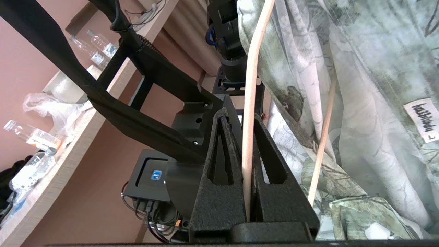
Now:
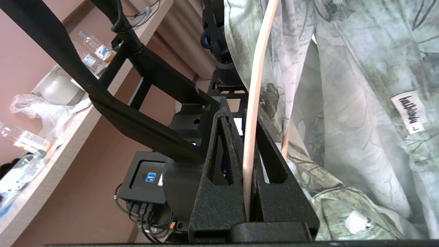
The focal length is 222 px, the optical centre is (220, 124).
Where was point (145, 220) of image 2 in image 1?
[151, 217]
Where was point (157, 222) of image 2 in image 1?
[163, 219]
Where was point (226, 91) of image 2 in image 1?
[232, 88]
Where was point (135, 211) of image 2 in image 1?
[141, 209]
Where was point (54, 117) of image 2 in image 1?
[64, 115]
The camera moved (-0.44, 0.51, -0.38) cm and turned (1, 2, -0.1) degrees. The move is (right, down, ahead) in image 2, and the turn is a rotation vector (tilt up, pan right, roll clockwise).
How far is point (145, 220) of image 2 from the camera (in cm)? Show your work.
In image 1: (151, 217)
Lens distortion: small
Corrected for the turn = (151, 217) rotated by (-1, -2, 0.1) degrees = (142, 223)
Parallax in x = 142 − 145 = -3 px, too small to triangulate
Estimated depth ≈ 47.9 cm
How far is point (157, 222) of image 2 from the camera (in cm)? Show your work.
In image 1: (163, 219)
Lens distortion: small
Corrected for the turn = (163, 219) rotated by (-1, -2, 0.1) degrees = (154, 224)
Parallax in x = 154 − 157 = -3 px, too small to triangulate
Estimated depth ≈ 49.4 cm
